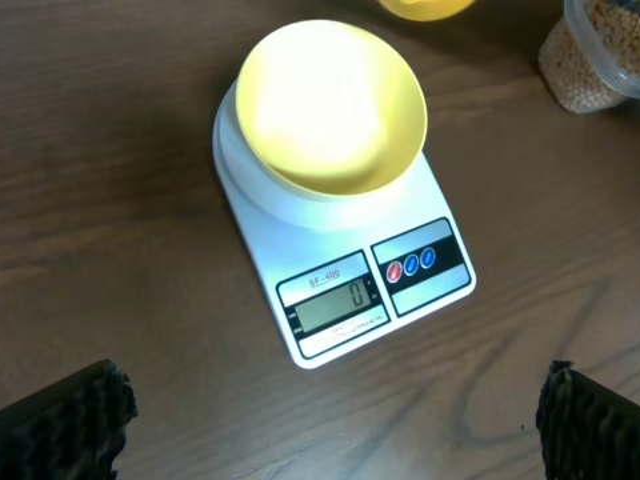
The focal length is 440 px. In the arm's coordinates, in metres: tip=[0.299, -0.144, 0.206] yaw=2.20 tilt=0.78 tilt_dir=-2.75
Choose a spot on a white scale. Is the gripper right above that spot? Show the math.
White scale: at (358, 278)
Spot straight below the gripper: (265, 379)
Error right in the picture ~ 0.059 m
Error up in the picture ~ 0.069 m
Picture right, in the arm's axes = (cos(yaw), sin(yaw)) = (cos(2.20), sin(2.20)) = (-0.589, 0.808)
Picture up, in the arm's axes = (-sin(yaw), cos(yaw)) = (-0.808, -0.589)
Move = error right * picture right + error up * picture up = 0.059 * (-0.589, 0.808) + 0.069 * (-0.808, -0.589) = (-0.091, 0.007) m
New position = tip + move = (0.299, -0.144) + (-0.091, 0.007) = (0.208, -0.137) m
Distance to move = sqrt((-0.091)**2 + 0.007**2) = 0.091 m
Lined up (within 0.02 m)? 0.091 >= 0.02, so no
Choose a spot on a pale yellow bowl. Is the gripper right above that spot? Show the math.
Pale yellow bowl: at (328, 92)
Spot straight below the gripper: (265, 379)
Error right in the picture ~ 0.028 m
Error up in the picture ~ 0.193 m
Picture right, in the arm's axes = (cos(yaw), sin(yaw)) = (cos(2.20), sin(2.20)) = (-0.589, 0.808)
Picture up, in the arm's axes = (-sin(yaw), cos(yaw)) = (-0.808, -0.589)
Move = error right * picture right + error up * picture up = 0.028 * (-0.589, 0.808) + 0.193 * (-0.808, -0.589) = (-0.172, -0.091) m
New position = tip + move = (0.299, -0.144) + (-0.172, -0.091) = (0.127, -0.235) m
Distance to move = sqrt((-0.172)**2 + (-0.091)**2) = 0.195 m
Lined up (within 0.02 m)? 0.195 >= 0.02, so no
